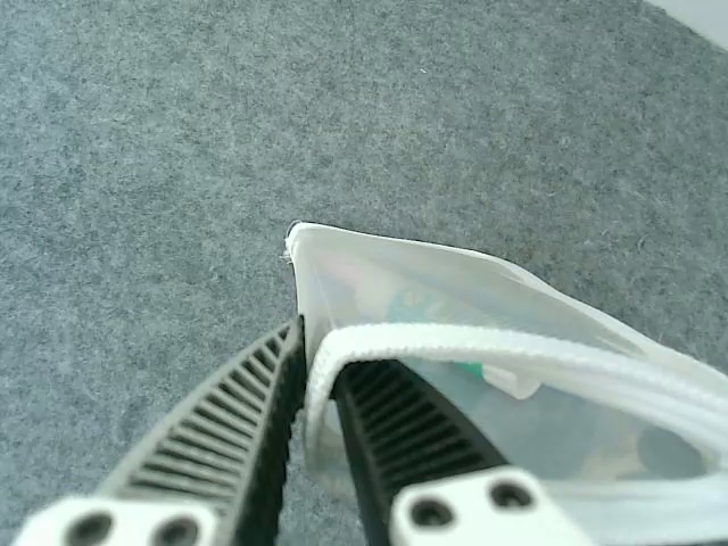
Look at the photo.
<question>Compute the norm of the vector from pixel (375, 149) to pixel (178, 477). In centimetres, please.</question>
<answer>Straight line: 25.5 centimetres.</answer>
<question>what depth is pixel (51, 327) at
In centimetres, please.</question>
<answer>Close to 26.5 centimetres.</answer>
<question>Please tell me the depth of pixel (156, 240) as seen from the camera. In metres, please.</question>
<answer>It's 0.282 metres away.</answer>
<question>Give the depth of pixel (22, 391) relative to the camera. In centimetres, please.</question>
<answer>Somewhere near 25.6 centimetres.</answer>
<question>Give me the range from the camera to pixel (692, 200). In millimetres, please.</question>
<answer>338 millimetres, roughly.</answer>
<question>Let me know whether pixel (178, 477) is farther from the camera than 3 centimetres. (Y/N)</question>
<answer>Y</answer>
